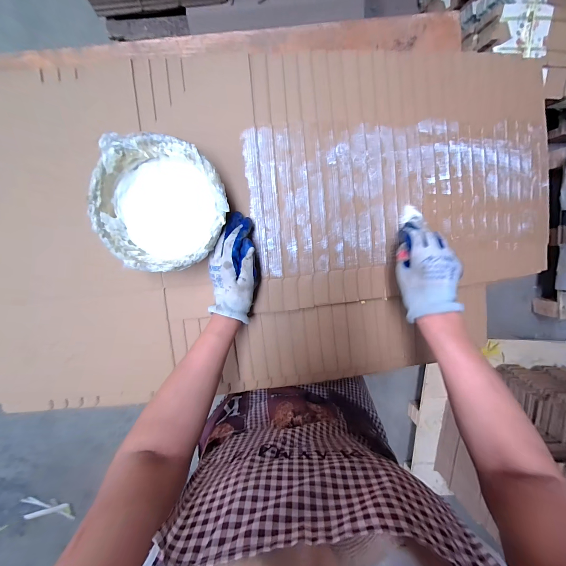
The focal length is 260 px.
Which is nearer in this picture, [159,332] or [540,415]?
[159,332]

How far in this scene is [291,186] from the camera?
0.450 metres

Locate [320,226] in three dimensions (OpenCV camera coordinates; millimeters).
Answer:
(66, -100, 463)

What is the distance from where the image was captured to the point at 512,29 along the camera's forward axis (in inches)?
36.96

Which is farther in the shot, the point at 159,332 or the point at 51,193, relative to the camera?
the point at 51,193

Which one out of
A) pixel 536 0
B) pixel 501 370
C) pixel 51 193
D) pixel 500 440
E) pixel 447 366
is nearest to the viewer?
pixel 500 440

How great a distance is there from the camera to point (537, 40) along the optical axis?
95.0 centimetres

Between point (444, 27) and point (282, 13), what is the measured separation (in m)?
0.935

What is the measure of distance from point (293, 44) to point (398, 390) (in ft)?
5.065

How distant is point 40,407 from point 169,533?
49.4 centimetres

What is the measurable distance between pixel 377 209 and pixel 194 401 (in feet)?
1.405

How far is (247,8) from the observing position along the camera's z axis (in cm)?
108.0

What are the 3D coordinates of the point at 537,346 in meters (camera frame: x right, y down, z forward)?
(1.338, 0.332, 1.377)

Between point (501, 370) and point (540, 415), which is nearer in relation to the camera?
point (540, 415)

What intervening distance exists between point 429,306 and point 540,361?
5.162ft

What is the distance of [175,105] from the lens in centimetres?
44.1

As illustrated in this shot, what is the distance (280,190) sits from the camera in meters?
0.450

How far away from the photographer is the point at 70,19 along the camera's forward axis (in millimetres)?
1113

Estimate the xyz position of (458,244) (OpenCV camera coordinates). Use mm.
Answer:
(345, -75, 517)

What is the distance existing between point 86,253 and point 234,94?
69.3 cm

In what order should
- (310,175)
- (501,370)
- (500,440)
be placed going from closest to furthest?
(500,440)
(310,175)
(501,370)

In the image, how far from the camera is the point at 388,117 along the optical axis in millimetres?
462

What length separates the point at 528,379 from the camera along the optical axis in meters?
1.196
